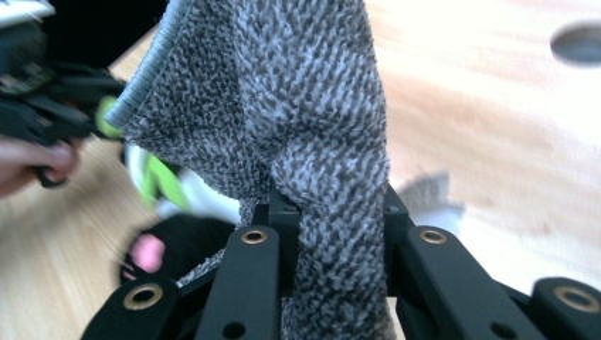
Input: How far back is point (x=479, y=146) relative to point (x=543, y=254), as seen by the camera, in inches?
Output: 1.9
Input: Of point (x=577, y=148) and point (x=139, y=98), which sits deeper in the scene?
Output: point (x=577, y=148)
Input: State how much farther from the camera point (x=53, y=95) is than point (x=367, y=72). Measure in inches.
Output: 7.0
